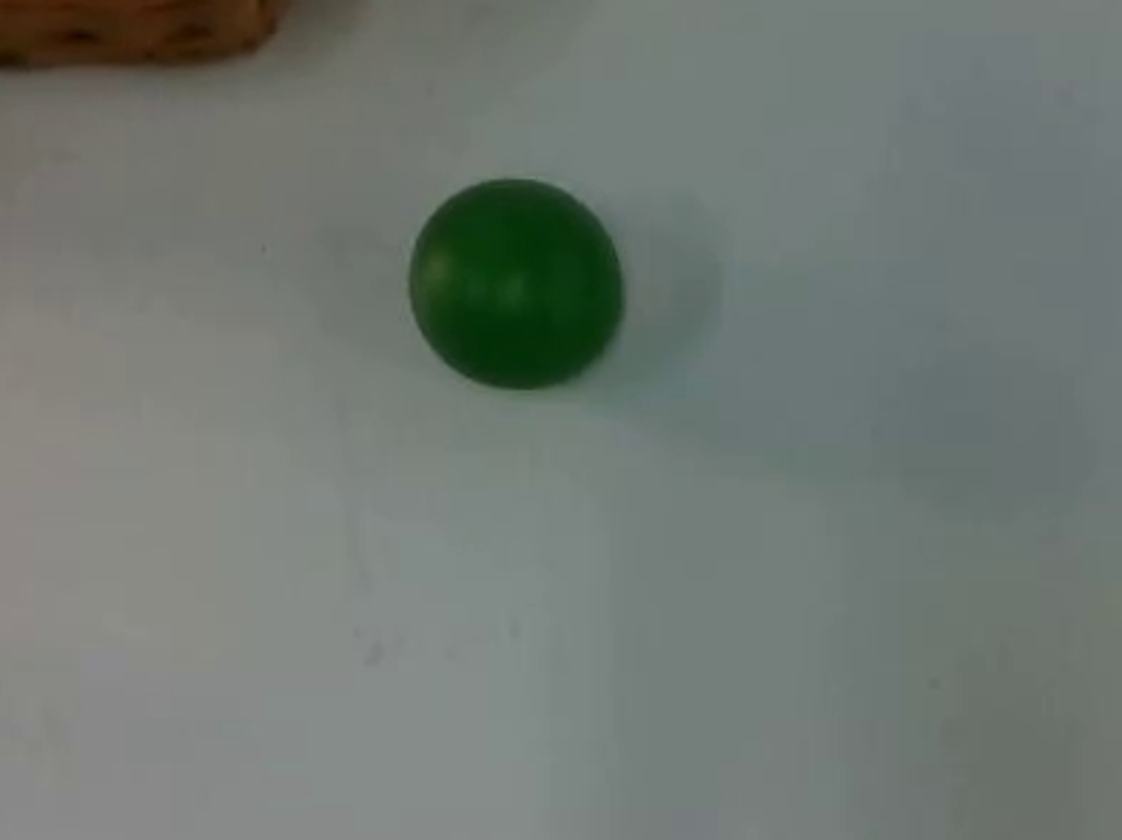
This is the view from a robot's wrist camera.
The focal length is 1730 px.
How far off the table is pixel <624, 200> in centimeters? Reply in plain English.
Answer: Its height is 0.0 centimetres.
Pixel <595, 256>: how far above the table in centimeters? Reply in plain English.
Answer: Its height is 3.0 centimetres.
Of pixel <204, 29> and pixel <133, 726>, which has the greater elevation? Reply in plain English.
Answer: Pixel <204, 29> is higher.
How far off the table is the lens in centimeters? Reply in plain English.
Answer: It's 36.1 centimetres up.
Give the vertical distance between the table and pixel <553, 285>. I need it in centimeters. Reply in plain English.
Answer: It's 3.5 centimetres up.
